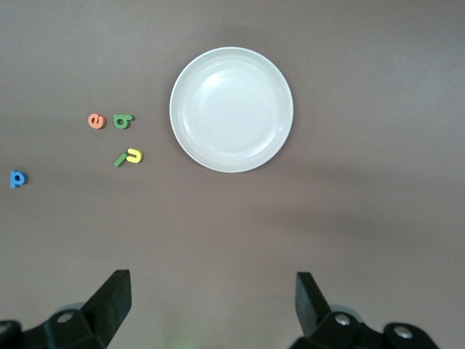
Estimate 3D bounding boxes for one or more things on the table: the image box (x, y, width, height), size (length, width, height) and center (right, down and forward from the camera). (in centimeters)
- white plate: [170, 47, 124, 125]; [19.3, 19.2, 2.0]; [-0.1, -10.3, 46.5] cm

